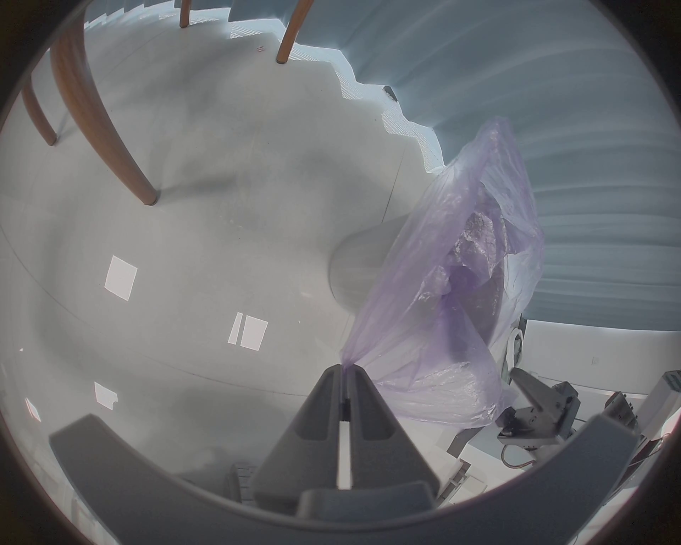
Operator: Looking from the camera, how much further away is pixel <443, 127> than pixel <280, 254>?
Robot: 0.146 metres.
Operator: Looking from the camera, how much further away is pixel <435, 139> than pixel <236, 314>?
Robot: 0.244 metres.
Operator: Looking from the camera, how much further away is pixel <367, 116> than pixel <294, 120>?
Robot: 0.092 metres.
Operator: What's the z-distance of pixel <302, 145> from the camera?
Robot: 0.318 metres.
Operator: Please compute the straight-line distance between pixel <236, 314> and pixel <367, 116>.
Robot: 0.560 metres.
